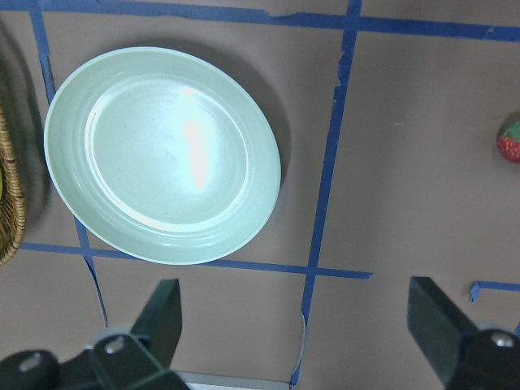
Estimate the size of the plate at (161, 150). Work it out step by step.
Real span ≈ 19.2 cm
Edges: (72, 74), (252, 237)
Span in the image = √((252 - 72)² + (237 - 74)²) = 243 px
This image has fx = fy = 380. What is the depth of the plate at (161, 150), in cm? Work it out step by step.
Depth = focal length · real span / span in the image = 380 · 19.2 / 243 = 30.0 cm
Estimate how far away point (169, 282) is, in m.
0.14
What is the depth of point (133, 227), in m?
0.36
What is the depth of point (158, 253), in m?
0.36
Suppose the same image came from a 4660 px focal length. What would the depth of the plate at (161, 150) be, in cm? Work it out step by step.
Depth = focal length · real span / span in the image = 4660 · 19.2 / 243 = 368.2 cm
